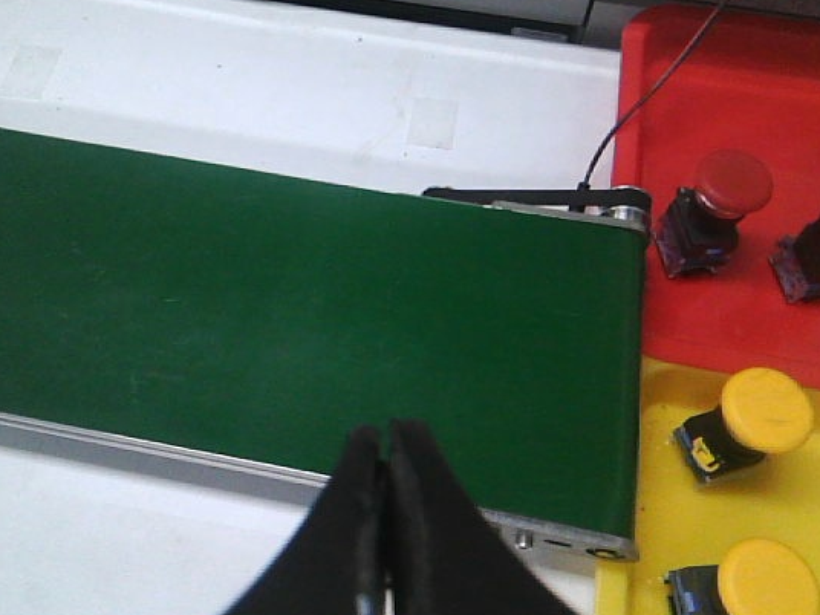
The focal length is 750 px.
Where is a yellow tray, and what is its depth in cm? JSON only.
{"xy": [810, 497], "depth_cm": 37.4}
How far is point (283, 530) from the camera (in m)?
0.372
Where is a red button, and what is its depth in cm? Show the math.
Location: (735, 187)
Edges: (696, 184), (771, 184)
Size in the image = 771 − 696 = 75 px
True size ≈ 3.5 cm
Distance = focal length × true size / size in the image = 750 × 3.5 / 75 = 35.0 cm
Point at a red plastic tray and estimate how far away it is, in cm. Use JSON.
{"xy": [779, 89], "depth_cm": 49.8}
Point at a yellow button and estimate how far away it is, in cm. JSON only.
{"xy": [765, 585], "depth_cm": 28.5}
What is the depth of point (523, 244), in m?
0.366
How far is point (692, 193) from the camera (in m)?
0.397
